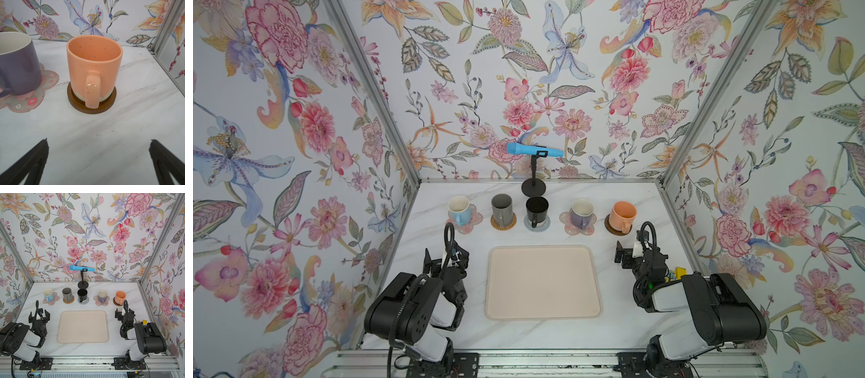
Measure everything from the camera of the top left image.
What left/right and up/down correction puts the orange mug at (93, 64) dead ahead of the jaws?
left: 0.4 cm, up: 5.2 cm
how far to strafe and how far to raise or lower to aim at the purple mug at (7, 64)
left: 13.9 cm, up: 4.5 cm
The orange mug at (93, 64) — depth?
13.4 cm
